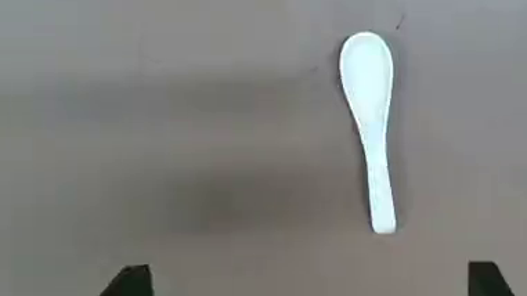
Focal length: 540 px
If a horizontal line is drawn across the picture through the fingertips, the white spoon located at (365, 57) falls above it.
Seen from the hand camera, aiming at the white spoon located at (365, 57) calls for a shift up.
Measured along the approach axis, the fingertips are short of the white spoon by 20.8 cm.
